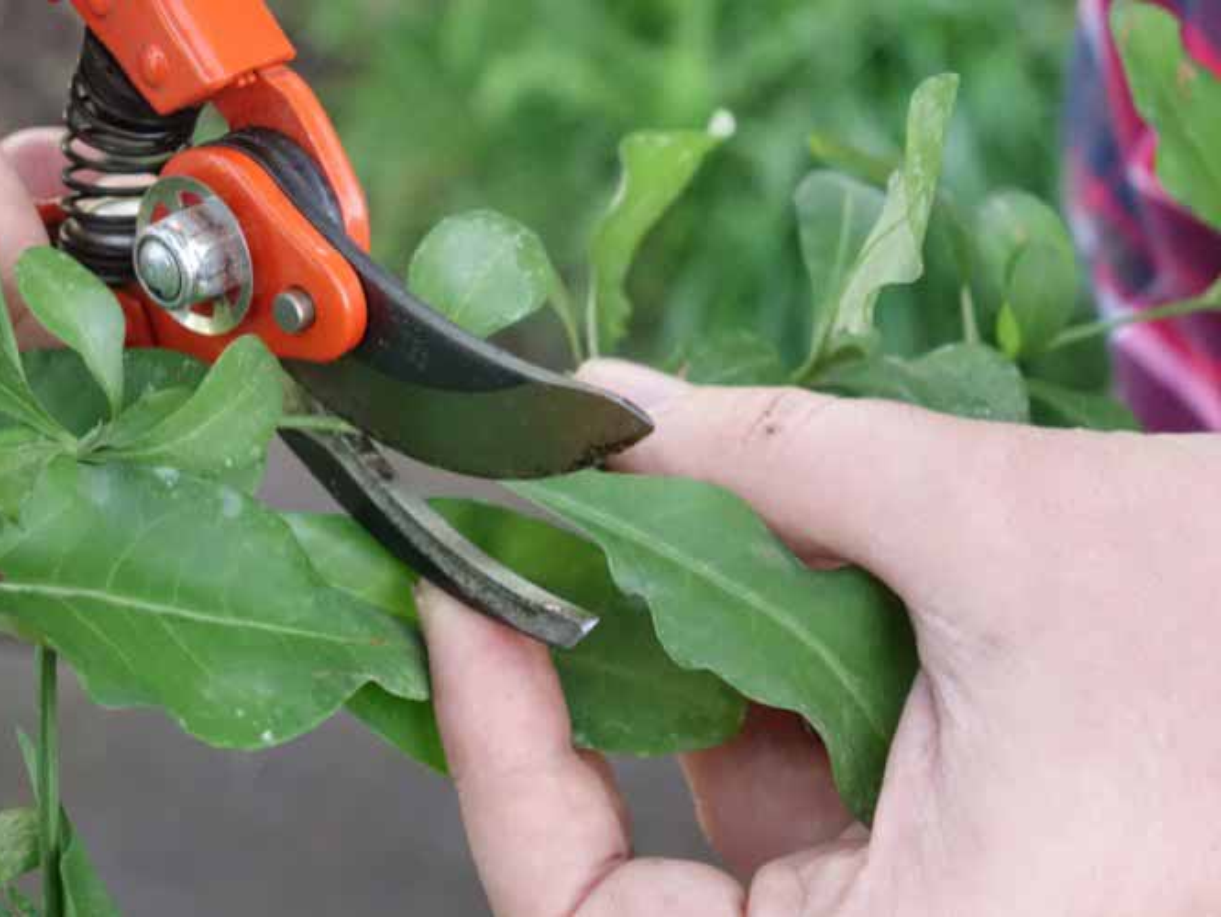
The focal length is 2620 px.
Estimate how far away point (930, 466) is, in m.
0.348
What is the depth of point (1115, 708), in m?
0.334
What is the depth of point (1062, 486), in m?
0.344
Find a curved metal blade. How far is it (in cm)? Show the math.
Pixel: (444, 369)
Edges: (220, 142), (565, 472)
Span in the image = √((565 - 220)² + (472 - 142)²) = 477 px
True span ≈ 6.0 cm
Distance from the camera = focal length · true span / span in the image = 2620 · 6.0 / 477 = 33.0 cm
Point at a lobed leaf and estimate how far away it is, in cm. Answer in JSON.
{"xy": [180, 606], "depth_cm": 31.4}
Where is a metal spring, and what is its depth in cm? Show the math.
Pixel: (110, 162)
Edges: (103, 279), (114, 57)
Span in the image = √((114 - 103)² + (279 - 57)²) = 222 px
True span ≈ 3.1 cm
Distance from the camera = focal length · true span / span in the image = 2620 · 3.1 / 222 = 36.6 cm
